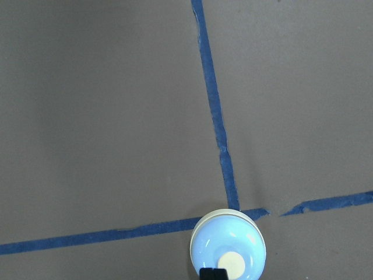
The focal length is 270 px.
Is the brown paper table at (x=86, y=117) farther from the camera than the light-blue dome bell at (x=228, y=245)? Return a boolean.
true
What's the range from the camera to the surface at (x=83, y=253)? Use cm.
25.2 centimetres
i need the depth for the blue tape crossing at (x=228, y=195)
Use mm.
243 millimetres
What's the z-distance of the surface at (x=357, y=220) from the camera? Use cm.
23.3 centimetres
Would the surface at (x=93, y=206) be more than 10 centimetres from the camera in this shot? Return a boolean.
true
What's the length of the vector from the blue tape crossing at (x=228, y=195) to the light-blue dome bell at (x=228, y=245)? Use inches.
1.9 inches
